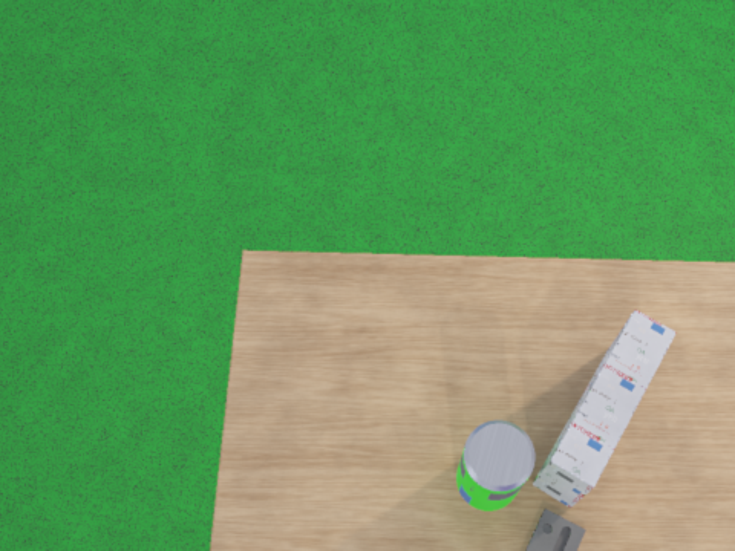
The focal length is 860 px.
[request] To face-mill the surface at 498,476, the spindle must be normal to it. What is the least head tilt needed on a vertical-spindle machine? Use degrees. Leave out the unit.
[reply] 1
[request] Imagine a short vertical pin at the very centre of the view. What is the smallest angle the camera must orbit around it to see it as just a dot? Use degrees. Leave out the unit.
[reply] 24
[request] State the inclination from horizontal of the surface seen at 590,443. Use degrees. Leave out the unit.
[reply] 0
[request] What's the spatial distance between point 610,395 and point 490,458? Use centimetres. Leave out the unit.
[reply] 13
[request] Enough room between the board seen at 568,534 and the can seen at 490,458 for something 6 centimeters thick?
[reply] No
